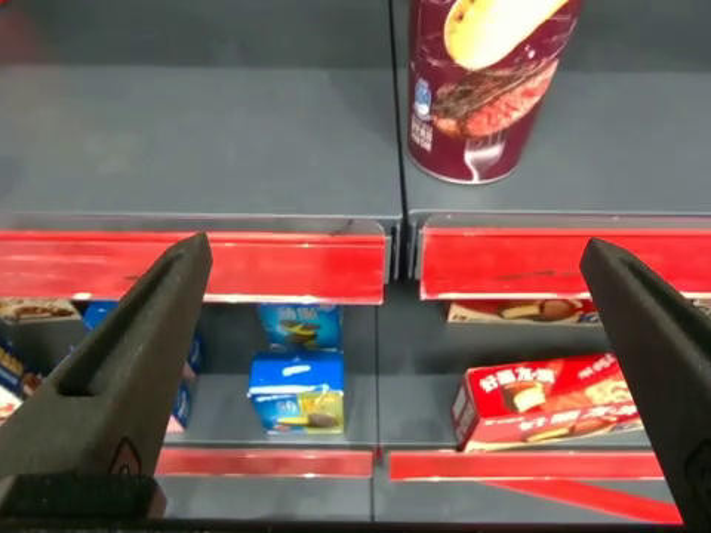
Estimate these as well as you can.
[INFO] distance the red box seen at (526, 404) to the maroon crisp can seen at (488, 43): 39.5 cm.
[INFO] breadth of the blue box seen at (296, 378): 9.5 cm.
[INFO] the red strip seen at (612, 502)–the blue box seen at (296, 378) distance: 67.9 cm.
